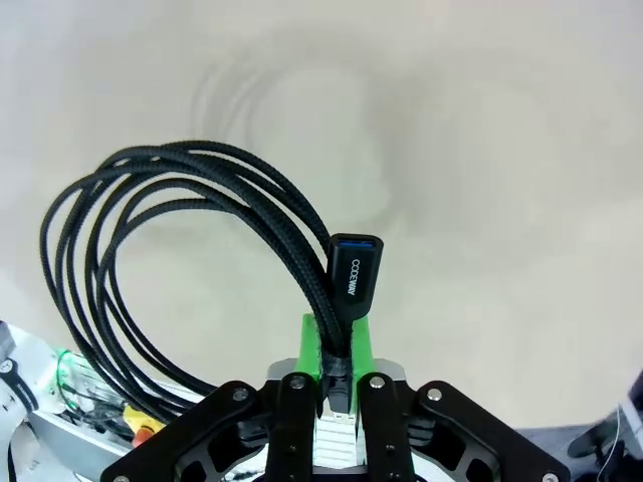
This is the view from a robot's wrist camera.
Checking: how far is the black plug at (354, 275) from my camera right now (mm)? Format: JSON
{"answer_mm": 130}

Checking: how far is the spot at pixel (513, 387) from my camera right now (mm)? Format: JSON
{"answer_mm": 302}

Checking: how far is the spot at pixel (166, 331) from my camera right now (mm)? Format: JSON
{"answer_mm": 330}

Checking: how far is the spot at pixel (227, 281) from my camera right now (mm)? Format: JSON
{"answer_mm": 292}

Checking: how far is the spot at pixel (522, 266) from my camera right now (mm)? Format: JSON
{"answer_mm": 250}

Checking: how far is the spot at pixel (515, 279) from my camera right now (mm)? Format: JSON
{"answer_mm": 255}

